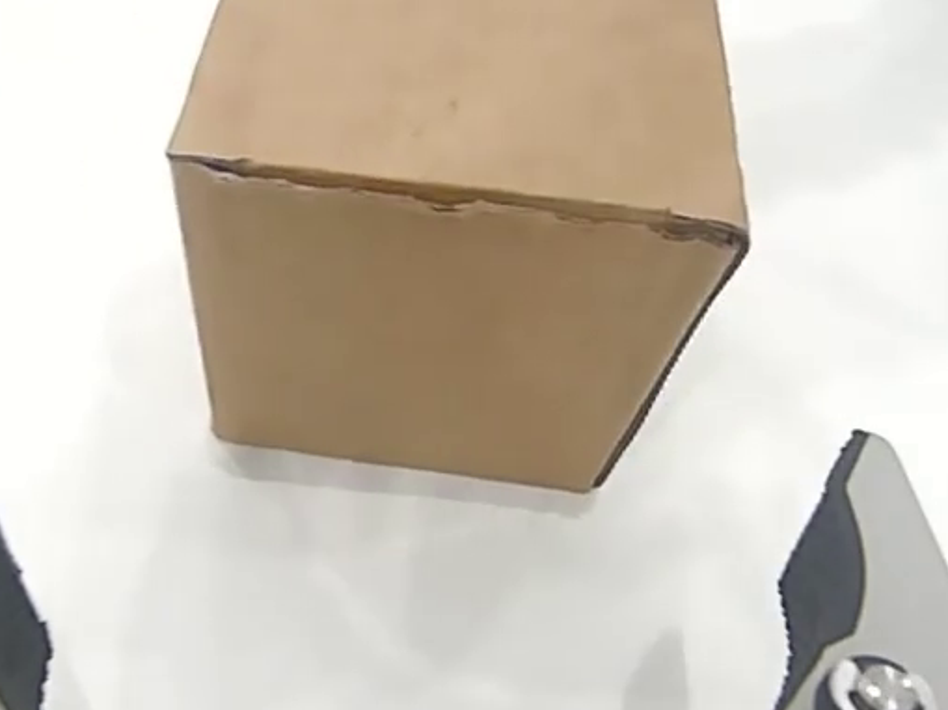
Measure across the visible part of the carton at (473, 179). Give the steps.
True size ~ 8.1 cm
Endpoints: (171, 134), (747, 221)
Apparent size = sqrt((747 - 171)**2 + (221 - 134)**2) = 583 px
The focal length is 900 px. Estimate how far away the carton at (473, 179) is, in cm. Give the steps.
Distance from the camera = focal length * true size / apparent size = 900 * 8.1 / 583 = 12.5 cm
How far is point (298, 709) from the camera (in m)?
0.165
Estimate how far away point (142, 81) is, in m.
0.249
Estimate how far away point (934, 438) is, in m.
0.205
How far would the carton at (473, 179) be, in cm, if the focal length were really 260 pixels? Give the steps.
Distance from the camera = focal length * true size / apparent size = 260 * 8.1 / 583 = 3.6 cm
